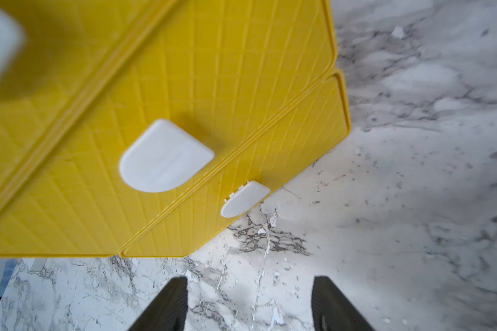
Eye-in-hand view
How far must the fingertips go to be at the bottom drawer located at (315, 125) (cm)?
Approx. 10.1 centimeters.

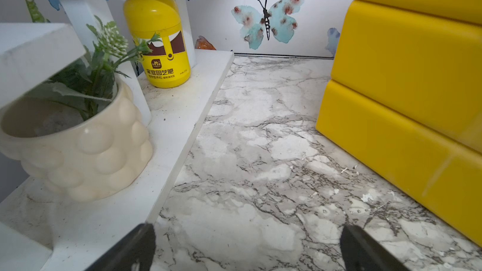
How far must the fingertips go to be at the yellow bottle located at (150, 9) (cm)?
Approx. 27.7 centimeters.

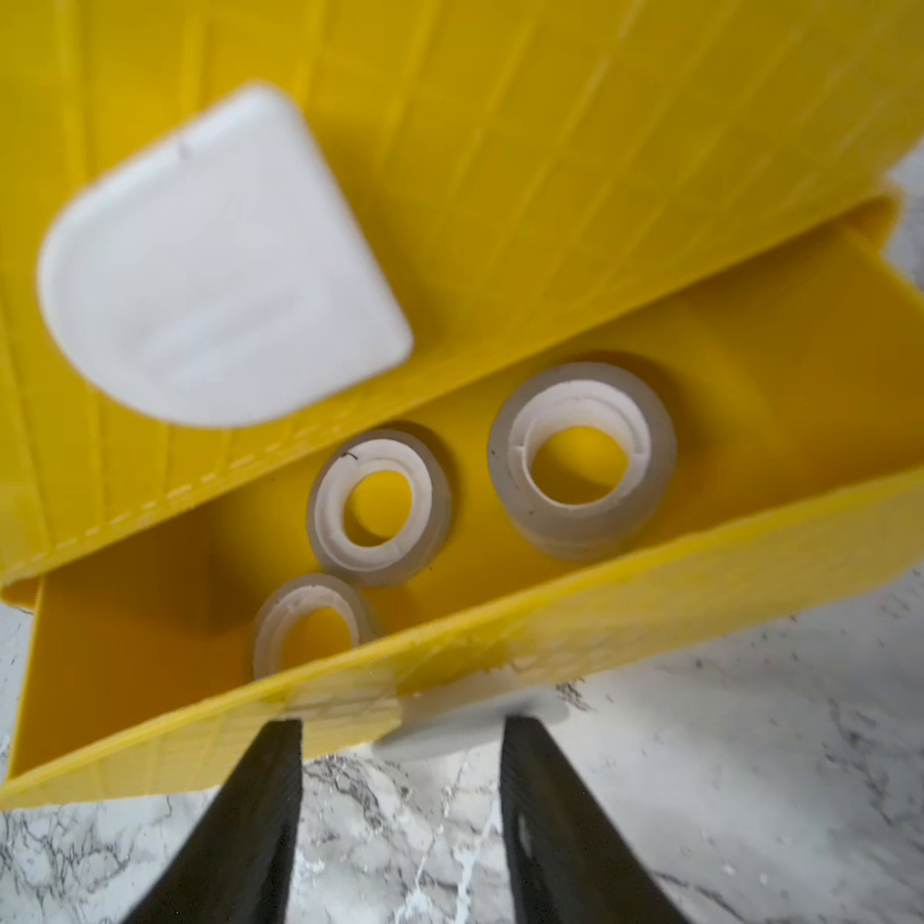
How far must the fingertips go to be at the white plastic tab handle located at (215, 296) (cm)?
Approx. 8.0 centimeters.

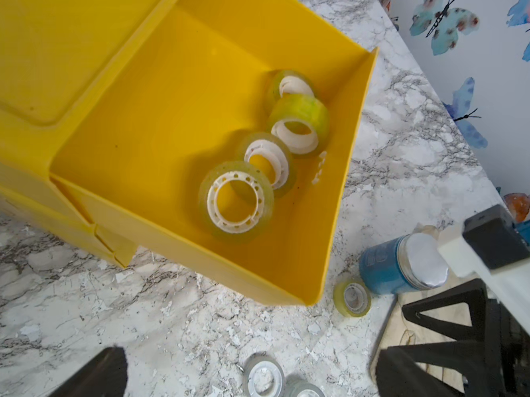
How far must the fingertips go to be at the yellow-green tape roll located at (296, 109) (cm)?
Approx. 15.0 centimeters.

